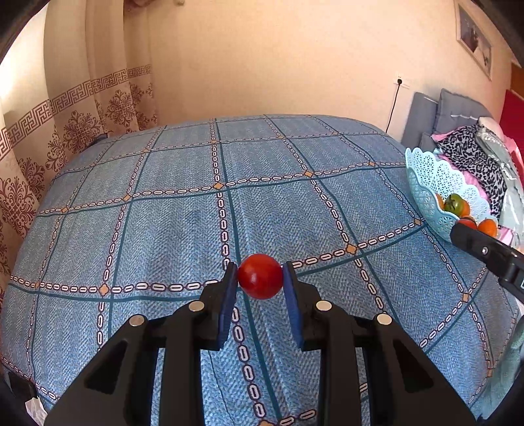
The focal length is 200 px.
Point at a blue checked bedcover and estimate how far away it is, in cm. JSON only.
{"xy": [144, 219], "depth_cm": 20.2}
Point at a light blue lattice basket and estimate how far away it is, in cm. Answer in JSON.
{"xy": [430, 175], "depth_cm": 26.3}
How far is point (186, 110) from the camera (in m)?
0.924
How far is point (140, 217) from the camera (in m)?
0.204
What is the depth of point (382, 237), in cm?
20.1
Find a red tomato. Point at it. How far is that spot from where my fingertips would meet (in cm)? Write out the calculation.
Where the fingertips would meet: at (259, 268), depth ≈ 13.1 cm
Red tomato: at (261, 278), depth ≈ 11.2 cm
Forward = object depth − fingertip depth = 11.2 − 13.1 = -1.9 cm
Right of the fingertips ≈ 0.1 cm
Down from the fingertips ≈ 0.1 cm
Total distance = √(forward² + right² + down²) = √((-1.9)² + 0.1² + 0.1²) = 1.9 cm
